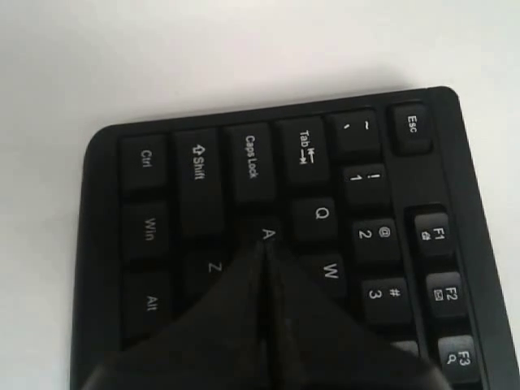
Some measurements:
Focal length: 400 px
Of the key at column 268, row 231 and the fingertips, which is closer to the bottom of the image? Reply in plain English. The fingertips are nearer the bottom of the image than the key at column 268, row 231.
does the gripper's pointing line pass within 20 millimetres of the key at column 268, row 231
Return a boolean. True
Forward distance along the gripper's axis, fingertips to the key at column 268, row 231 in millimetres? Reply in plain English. Something like 20 millimetres.
